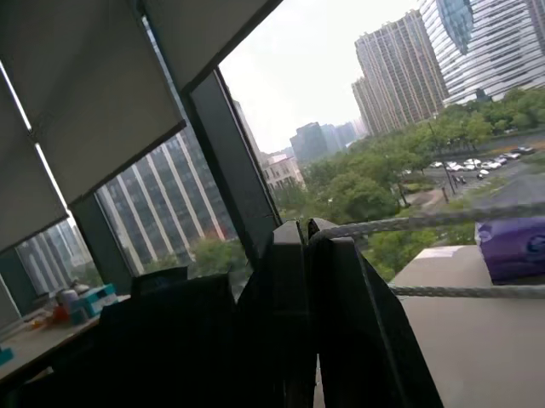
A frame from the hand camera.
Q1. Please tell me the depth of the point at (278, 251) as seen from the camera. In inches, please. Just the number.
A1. 2.9

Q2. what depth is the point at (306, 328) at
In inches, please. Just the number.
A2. 2.4

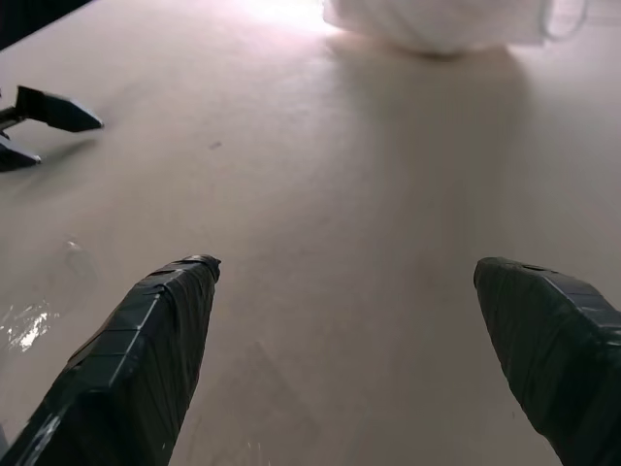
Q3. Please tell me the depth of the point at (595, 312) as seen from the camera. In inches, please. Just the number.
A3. 2.6

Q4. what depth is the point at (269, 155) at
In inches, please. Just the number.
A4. 9.3

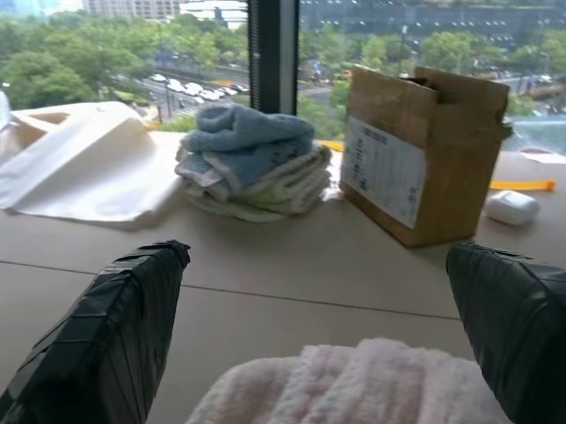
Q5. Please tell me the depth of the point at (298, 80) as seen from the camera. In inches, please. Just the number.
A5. 26.2

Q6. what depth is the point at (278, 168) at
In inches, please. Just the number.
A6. 14.6

